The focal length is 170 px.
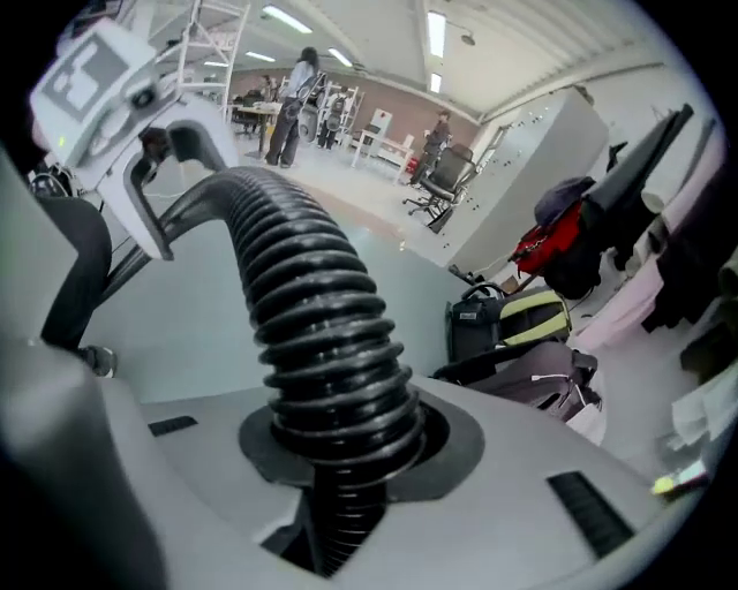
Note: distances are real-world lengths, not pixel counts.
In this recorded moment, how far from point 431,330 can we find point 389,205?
6.853 ft

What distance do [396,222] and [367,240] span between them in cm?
126.3

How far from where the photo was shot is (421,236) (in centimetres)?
198.3

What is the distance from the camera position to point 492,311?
0.507 meters

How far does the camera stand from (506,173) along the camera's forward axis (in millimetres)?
953

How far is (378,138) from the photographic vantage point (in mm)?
2678

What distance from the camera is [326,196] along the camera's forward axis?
4.999 ft

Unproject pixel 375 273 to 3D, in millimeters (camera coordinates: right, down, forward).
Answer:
(46, -66, 761)

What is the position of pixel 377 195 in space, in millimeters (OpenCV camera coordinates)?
(191, -1386, 2403)

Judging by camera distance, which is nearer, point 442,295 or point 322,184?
point 442,295

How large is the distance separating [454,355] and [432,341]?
3.84 inches

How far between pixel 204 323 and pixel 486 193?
191.7cm

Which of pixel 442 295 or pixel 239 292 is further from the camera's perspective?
pixel 442 295

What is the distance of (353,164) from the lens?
305.0 centimetres

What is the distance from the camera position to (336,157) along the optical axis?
321.2cm

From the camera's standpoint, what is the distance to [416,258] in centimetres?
97.4

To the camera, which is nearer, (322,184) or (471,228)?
(471,228)
